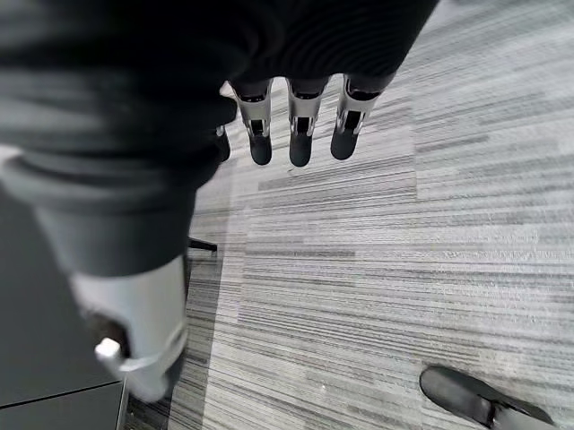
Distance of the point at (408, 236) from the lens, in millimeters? Somewhere near 563 mm.
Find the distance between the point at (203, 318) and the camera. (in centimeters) Somewhere near 82.9 cm.
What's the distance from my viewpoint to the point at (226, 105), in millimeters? 75 mm or so.
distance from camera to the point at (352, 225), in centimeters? I'd say 63.3 cm.
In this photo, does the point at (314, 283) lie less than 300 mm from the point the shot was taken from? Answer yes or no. no
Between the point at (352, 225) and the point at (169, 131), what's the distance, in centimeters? roughly 60.4 cm
